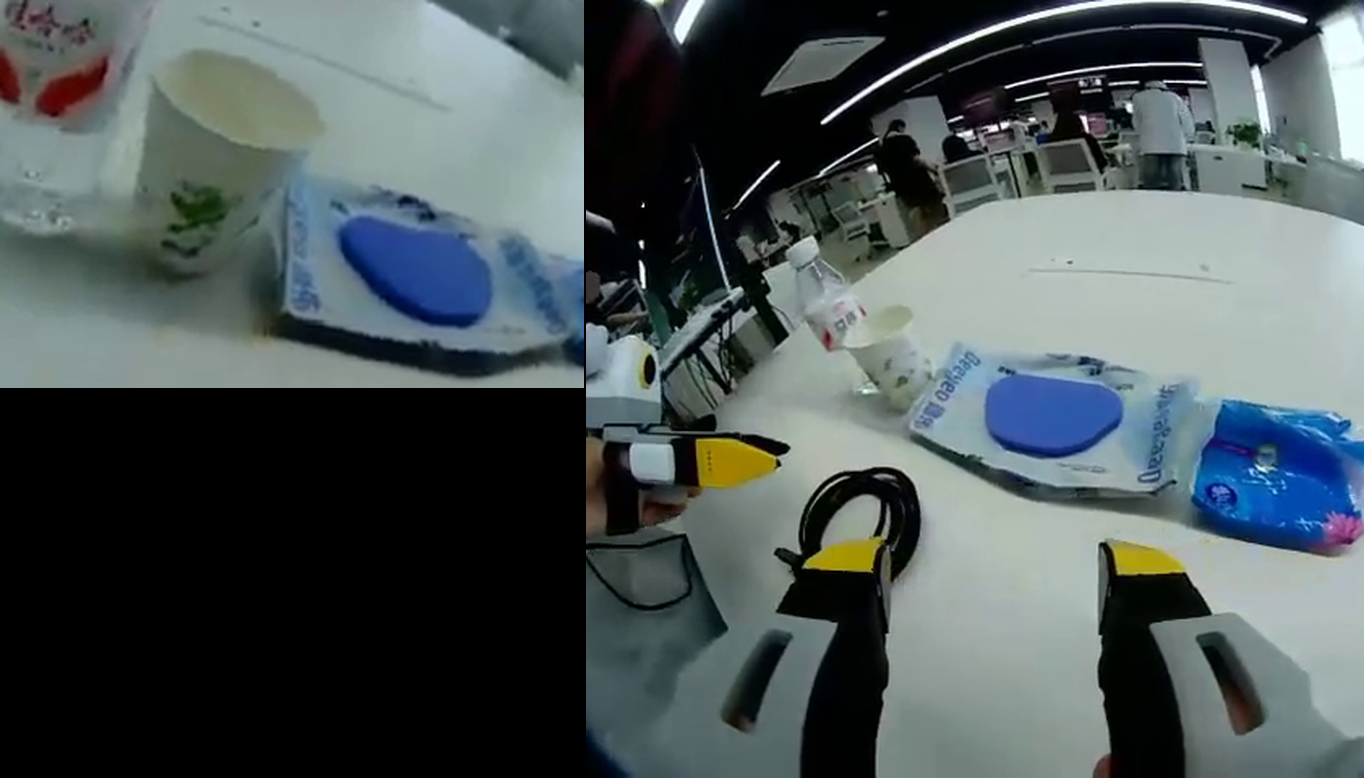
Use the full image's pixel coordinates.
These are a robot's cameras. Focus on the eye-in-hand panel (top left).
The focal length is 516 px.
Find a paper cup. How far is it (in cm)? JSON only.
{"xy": [214, 159], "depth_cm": 17.6}
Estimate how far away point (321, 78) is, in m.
0.45
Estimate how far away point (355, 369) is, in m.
0.23
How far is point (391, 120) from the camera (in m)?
0.46
